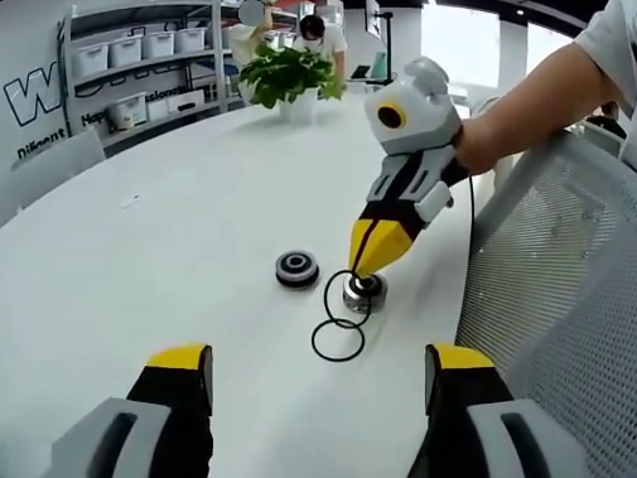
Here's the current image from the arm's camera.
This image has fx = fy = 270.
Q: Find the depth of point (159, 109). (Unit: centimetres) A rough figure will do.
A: 197
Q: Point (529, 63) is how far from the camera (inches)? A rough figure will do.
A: 121
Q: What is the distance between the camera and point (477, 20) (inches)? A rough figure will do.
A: 124
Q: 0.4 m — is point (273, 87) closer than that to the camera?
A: No
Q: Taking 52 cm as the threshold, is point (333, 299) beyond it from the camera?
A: No
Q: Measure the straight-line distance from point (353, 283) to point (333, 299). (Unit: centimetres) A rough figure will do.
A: 3
